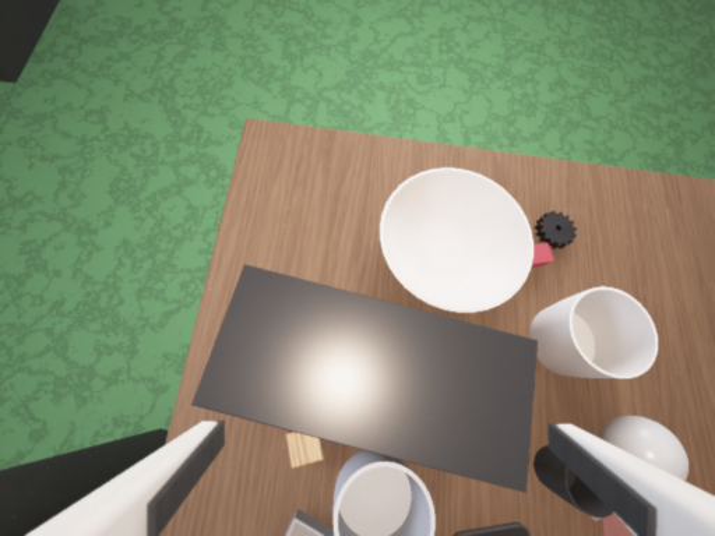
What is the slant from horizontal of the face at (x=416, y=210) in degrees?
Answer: 34
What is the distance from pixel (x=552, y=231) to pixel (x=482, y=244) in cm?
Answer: 9
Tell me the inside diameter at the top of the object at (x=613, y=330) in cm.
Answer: 8
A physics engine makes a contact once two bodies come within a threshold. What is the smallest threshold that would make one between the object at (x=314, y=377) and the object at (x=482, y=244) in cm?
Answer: 3
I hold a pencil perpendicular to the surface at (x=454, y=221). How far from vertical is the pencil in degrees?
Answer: 3
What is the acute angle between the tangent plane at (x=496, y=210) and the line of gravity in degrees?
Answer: 42
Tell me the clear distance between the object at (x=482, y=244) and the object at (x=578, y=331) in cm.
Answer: 4
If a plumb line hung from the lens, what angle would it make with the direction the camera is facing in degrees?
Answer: 19
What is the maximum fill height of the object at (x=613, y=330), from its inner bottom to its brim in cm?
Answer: 7
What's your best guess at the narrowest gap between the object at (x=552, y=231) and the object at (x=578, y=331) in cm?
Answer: 7
